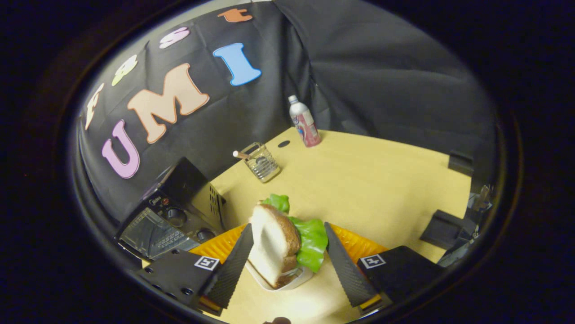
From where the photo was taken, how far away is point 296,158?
17.05 inches

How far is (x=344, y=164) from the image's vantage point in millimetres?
331

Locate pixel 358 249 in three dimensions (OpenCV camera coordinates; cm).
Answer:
(5.0, 6.9, 8.4)

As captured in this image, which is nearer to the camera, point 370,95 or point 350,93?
point 370,95

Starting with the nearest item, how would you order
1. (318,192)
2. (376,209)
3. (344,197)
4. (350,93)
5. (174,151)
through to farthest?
(376,209) → (344,197) → (318,192) → (174,151) → (350,93)

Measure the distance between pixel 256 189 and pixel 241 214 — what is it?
91 millimetres

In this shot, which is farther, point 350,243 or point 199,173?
point 199,173

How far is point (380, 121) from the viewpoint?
24.99 inches

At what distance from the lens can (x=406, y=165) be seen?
0.248m

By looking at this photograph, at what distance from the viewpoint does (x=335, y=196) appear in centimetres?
26.6

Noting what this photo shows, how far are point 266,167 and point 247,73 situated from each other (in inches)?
21.98

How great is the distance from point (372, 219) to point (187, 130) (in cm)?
72.3

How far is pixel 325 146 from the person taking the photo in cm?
43.0

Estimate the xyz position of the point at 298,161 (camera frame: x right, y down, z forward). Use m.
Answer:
(0.022, -0.020, 0.413)

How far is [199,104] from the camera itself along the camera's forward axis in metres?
0.499

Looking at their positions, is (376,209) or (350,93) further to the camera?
(350,93)

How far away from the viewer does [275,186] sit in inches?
14.06

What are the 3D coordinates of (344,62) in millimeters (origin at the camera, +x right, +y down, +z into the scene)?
(269, -605, 516)

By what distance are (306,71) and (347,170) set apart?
0.765 meters

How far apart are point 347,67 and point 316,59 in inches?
8.02

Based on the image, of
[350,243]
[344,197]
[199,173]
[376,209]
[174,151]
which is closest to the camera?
[350,243]

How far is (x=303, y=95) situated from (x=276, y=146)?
1.390ft

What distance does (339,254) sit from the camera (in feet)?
0.279
